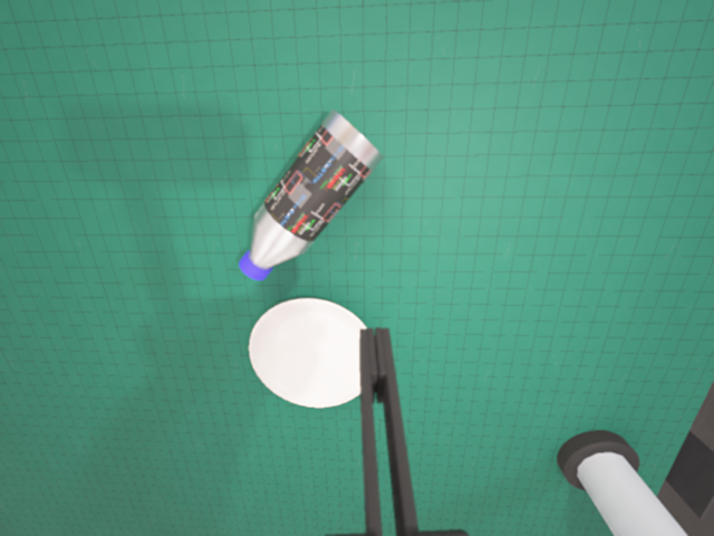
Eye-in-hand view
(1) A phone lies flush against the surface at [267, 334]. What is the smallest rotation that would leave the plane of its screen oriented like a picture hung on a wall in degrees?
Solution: 64°
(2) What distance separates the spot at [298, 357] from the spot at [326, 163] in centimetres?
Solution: 24 centimetres
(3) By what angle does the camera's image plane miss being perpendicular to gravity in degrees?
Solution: 21°
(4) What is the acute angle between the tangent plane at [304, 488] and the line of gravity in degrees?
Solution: 90°
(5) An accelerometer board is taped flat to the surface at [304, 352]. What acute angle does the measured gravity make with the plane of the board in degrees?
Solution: 90°
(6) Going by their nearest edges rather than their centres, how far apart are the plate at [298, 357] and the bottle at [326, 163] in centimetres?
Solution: 4 centimetres
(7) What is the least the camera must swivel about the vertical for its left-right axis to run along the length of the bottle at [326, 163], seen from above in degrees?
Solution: 49°
